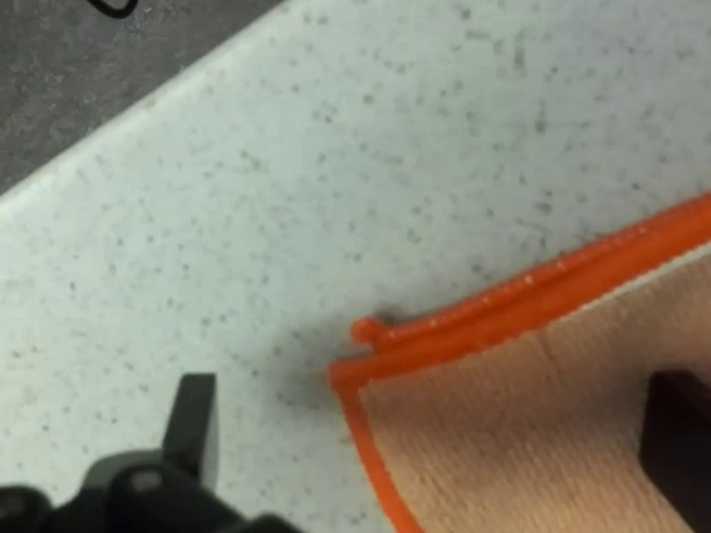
the cloth at (518, 441) depth from viewpoint: 6.7 in.
distance from camera to the point at (558, 364): 6.5 in.
camera-to-point at (354, 66) distance: 6.1 in.
the point at (519, 17) depth estimate: 5.8 in.
